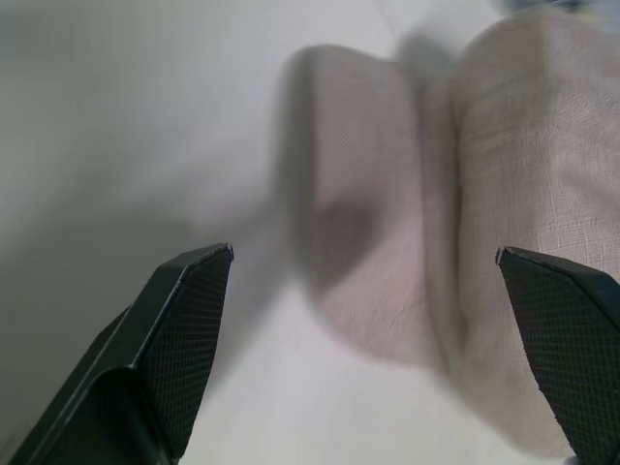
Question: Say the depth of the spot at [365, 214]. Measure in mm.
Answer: about 148 millimeters

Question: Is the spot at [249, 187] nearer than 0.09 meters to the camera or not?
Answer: no

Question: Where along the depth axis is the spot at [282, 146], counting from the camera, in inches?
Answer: about 5.7 inches

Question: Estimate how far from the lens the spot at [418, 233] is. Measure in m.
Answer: about 0.158 meters

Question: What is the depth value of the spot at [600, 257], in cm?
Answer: about 12.6 centimeters

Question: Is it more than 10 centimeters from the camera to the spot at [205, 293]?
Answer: no

